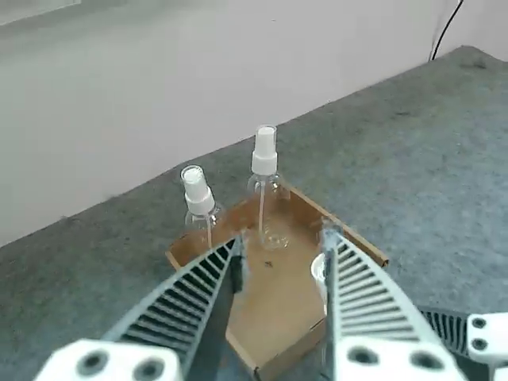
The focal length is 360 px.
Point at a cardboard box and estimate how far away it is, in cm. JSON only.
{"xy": [275, 325], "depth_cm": 33.0}
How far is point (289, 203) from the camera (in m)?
0.41
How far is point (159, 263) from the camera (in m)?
0.40
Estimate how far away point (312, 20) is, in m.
0.50
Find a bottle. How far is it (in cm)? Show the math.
Pixel: (263, 186)
Edge pixels: (248, 191), (281, 185)
Apparent span = sqrt((281 - 248)^2 + (191 - 185)^2) = 34 px
Actual span: about 3.2 cm
Distance = focal length * actual span / apparent span = 360 * 3.2 / 34 = 33.9 cm
